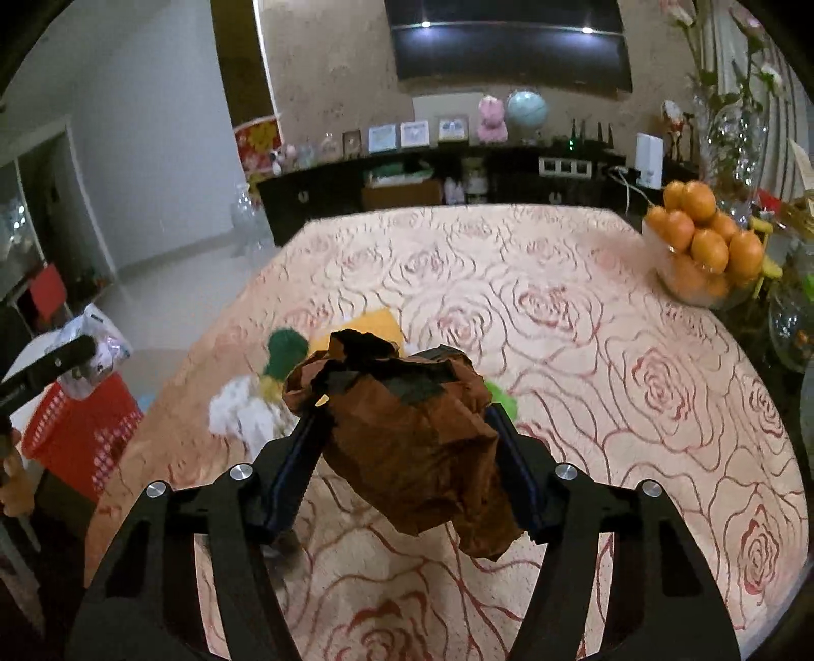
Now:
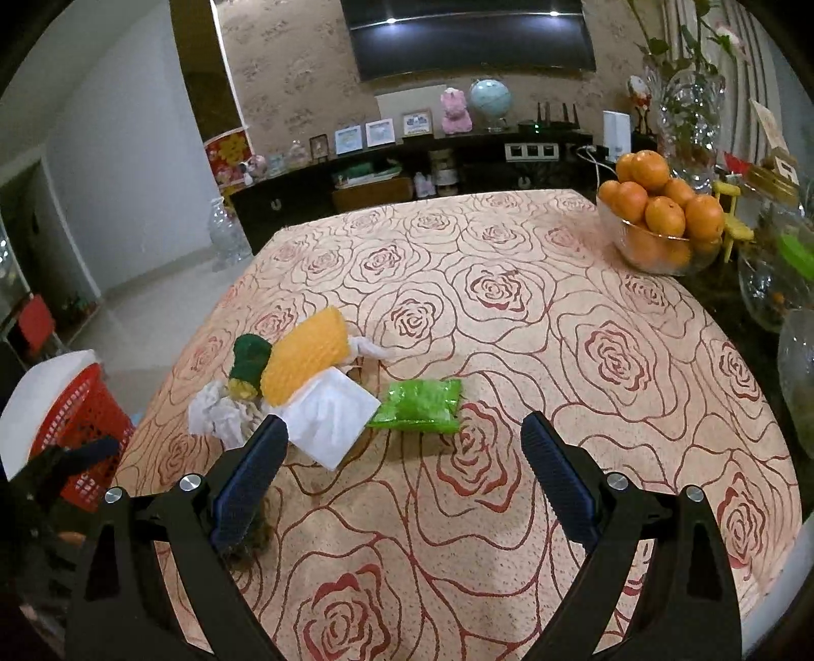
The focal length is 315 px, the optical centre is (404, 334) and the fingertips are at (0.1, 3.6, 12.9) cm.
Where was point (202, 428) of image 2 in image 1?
[225, 427]
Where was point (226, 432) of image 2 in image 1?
[253, 436]
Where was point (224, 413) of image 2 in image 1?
[254, 415]
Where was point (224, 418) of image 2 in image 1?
[253, 420]
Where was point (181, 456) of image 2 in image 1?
[195, 454]
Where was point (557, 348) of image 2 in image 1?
[606, 372]
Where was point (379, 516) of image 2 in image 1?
[427, 539]
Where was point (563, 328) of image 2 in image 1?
[611, 351]
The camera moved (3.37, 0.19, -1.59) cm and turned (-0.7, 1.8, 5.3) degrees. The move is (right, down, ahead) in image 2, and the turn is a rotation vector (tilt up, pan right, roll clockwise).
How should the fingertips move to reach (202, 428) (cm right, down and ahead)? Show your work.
Same point in image 1: (225, 427)
Lens distortion: too large to triangulate
Depth by eye ≈ 20.6 cm
Right of the camera ≈ -16.2 cm
Down from the camera ≈ 7.5 cm
From the fingertips = (right, down, depth) - fingertips = (-16.2, 7.5, 20.6) - (0.1, 3.6, 12.9) = (-16.3, 3.9, 7.7) cm
Between the fingers? no
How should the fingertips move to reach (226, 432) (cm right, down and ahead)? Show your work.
Same point in image 1: (253, 436)
Lens distortion: too large to triangulate
Depth by eye ≈ 19.6 cm
Right of the camera ≈ -13.1 cm
Down from the camera ≈ 7.2 cm
From the fingertips = (right, down, depth) - fingertips = (-13.1, 7.2, 19.6) - (0.1, 3.6, 12.9) = (-13.2, 3.6, 6.7) cm
Between the fingers? no
